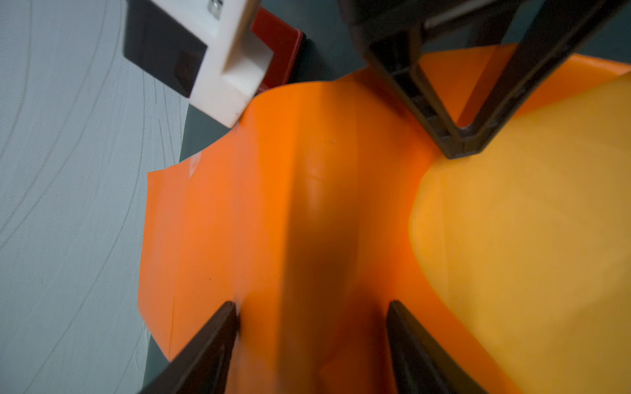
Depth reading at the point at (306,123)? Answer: 8.3 centimeters
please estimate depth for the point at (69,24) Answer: 33.6 centimeters
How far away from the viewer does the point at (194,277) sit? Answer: 12.9 centimeters
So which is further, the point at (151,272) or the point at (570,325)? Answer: The point at (151,272)
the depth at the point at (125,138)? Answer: 39.0 centimeters
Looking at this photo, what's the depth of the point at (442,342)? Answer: 10.2 centimeters
